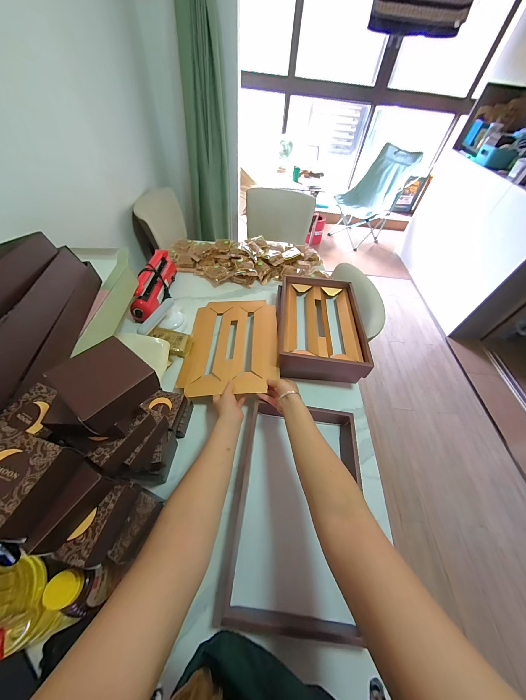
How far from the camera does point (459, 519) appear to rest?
1.14 meters

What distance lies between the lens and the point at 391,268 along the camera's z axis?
2.43 metres

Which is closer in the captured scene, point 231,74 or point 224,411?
point 224,411

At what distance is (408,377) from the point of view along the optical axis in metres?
1.63

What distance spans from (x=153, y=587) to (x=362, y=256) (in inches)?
114.20

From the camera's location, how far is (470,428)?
1447 mm

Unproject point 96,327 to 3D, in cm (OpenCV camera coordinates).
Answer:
(-39.8, -5.4, 56.7)

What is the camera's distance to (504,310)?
168.0cm

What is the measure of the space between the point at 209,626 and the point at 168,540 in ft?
0.85

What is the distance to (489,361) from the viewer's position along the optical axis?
1.80 m

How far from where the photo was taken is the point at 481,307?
170.3 cm

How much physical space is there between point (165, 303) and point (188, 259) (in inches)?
15.41

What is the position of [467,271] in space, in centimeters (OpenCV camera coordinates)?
(161.4, -61.6, 186.5)

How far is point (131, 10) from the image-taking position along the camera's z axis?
1.11 metres

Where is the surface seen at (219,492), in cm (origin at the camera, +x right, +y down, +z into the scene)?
(-7.1, 23.6, 39.2)

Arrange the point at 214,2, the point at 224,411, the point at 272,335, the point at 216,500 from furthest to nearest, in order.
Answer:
the point at 214,2 > the point at 272,335 > the point at 224,411 > the point at 216,500

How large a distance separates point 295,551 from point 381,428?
111.4 centimetres

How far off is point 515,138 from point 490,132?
0.549 ft

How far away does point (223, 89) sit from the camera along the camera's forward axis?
1262 mm

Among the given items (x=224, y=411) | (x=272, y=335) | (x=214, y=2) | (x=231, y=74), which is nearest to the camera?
(x=224, y=411)

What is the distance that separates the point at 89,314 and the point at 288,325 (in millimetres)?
515

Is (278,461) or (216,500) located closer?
(216,500)
